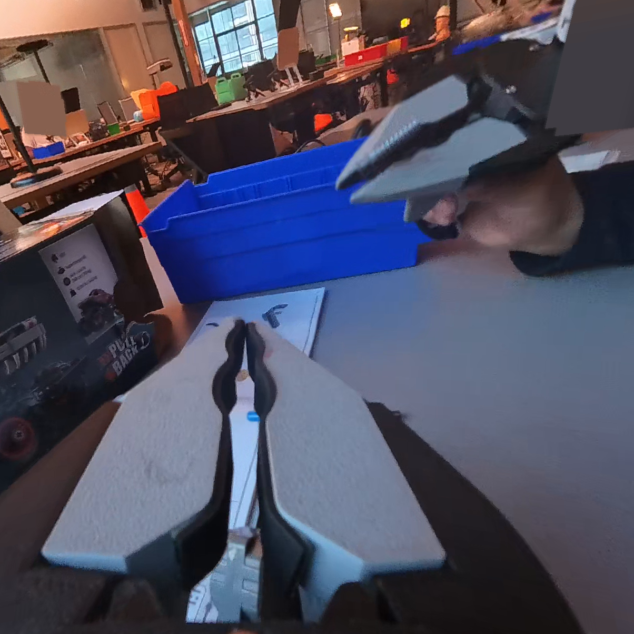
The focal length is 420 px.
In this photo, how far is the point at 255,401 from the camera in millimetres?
112

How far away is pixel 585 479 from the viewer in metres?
0.23

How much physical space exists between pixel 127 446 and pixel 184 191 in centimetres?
56.8

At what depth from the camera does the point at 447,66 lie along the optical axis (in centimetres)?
29.7

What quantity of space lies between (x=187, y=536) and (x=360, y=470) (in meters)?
0.03

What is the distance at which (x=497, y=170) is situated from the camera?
0.879 feet

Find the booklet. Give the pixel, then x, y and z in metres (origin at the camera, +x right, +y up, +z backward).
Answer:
(295, 311), at (-0.026, 0.002, -0.421)

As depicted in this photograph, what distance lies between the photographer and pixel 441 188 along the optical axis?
0.27m

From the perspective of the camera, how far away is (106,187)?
6.537 feet

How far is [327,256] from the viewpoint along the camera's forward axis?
0.46m

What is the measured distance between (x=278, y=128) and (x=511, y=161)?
3.73 meters

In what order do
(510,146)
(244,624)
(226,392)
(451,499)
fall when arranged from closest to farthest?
(244,624), (451,499), (226,392), (510,146)

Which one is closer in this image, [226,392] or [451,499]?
[451,499]

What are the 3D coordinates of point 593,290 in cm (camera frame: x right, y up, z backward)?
(21.0, 1.6, -37.9)

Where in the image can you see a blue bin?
(278, 229)

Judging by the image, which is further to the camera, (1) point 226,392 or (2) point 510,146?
(2) point 510,146

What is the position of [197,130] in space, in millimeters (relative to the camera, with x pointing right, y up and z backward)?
(-963, 1419, -3345)

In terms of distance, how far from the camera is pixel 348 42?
17.752ft

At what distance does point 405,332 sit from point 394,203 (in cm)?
13.5
